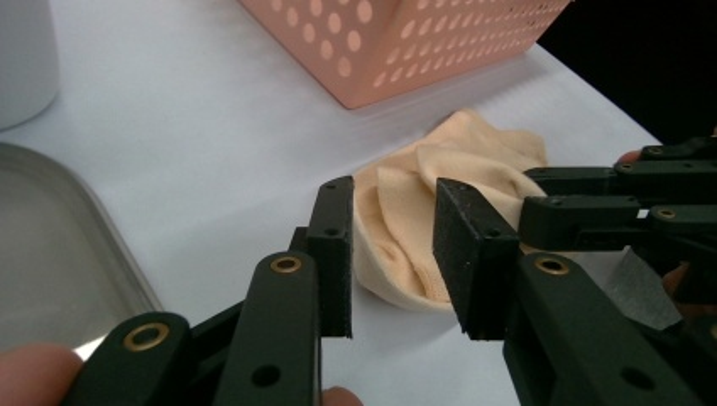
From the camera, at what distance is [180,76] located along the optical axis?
0.583 ft

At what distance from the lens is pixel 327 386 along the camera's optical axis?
0.119 metres

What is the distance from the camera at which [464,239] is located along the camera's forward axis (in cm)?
8.2

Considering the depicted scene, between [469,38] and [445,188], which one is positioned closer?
[445,188]

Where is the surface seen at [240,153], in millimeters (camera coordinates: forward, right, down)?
(163, -52, -22)

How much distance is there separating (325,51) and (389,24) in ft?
0.151

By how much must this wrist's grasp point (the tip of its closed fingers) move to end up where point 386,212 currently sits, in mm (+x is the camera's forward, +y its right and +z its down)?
(36, 1, -3)

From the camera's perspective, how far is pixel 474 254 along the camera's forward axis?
0.076 m

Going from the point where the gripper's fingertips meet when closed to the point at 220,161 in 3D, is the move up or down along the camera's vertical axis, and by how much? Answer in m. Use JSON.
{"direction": "up", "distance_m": 0.024}

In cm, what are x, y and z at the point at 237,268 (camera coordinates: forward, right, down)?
(13.1, -4.3, 2.4)

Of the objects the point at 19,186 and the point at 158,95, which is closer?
the point at 19,186

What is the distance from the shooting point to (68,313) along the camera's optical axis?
4.02 inches

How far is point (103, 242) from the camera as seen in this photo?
117 mm

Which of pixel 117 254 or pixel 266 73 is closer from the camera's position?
pixel 117 254

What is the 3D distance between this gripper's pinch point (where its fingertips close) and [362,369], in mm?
54

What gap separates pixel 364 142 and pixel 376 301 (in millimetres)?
91

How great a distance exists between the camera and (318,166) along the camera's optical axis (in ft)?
0.581

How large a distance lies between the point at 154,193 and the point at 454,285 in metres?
0.112

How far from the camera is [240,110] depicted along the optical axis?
0.589ft

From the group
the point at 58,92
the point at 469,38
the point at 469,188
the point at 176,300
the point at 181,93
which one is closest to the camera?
the point at 469,188

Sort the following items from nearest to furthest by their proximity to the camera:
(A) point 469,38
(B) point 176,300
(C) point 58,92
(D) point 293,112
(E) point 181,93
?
1. (B) point 176,300
2. (C) point 58,92
3. (E) point 181,93
4. (D) point 293,112
5. (A) point 469,38

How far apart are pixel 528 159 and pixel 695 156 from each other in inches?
3.35

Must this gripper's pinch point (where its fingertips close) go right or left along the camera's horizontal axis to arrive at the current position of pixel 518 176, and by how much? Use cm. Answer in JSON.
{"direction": "right", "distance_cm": 5.4}

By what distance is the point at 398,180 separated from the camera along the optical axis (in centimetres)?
15.2

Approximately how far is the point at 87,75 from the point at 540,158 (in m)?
0.258

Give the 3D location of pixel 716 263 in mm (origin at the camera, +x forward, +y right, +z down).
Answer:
(126, 125, 21)

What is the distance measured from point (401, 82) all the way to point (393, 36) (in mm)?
52
